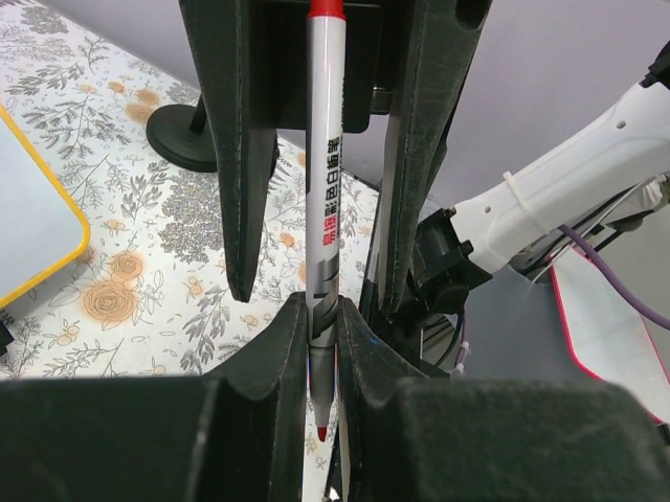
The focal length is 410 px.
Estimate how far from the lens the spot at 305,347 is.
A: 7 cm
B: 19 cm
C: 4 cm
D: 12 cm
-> D
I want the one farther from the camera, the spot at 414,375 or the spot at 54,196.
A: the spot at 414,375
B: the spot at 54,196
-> B
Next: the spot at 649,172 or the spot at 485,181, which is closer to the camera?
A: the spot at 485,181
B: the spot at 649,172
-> B
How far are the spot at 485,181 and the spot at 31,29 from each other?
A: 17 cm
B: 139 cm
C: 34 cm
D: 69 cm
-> D
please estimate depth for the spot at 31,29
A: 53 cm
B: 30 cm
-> A
